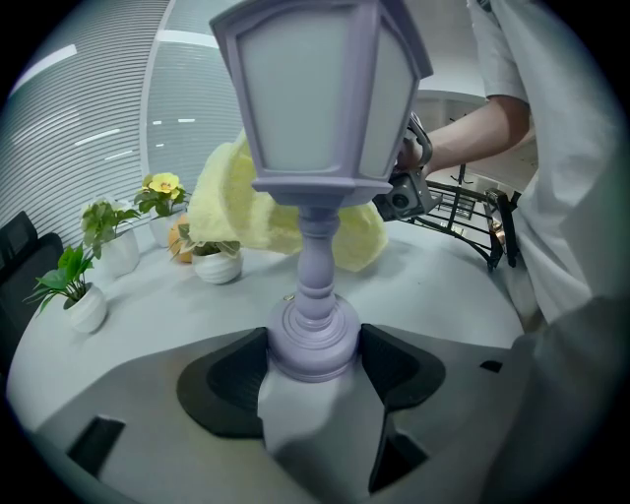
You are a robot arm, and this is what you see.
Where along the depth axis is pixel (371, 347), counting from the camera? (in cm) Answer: 7.4 cm.
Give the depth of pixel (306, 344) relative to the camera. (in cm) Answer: 8.3 cm.
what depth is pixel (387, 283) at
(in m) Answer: 0.168 m.
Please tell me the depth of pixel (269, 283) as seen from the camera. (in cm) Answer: 16.8 cm.
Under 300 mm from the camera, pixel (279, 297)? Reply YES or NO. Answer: YES.
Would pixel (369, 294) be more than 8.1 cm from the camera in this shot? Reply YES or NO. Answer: YES.
